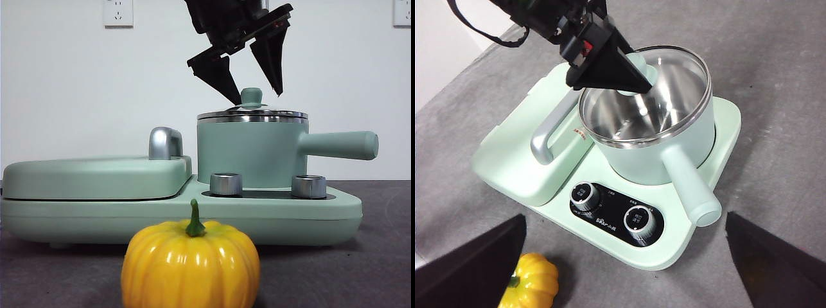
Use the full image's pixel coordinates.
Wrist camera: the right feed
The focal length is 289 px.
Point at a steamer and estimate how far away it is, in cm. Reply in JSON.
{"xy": [672, 154], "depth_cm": 29.8}
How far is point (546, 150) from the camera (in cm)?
38.3
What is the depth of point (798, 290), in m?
0.08
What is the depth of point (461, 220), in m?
0.50
